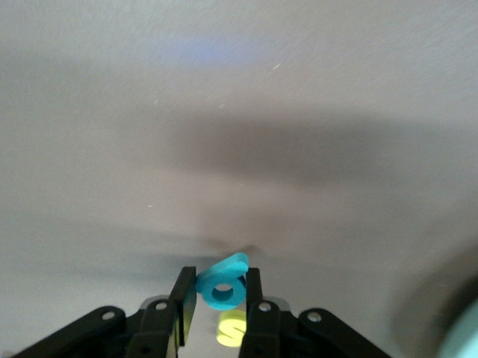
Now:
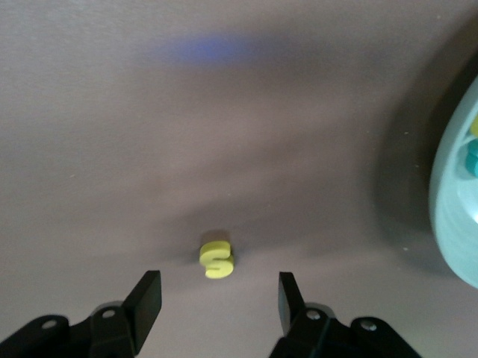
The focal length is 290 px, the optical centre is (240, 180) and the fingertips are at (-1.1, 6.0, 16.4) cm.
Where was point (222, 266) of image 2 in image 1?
[236, 336]
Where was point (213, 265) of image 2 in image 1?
[229, 332]
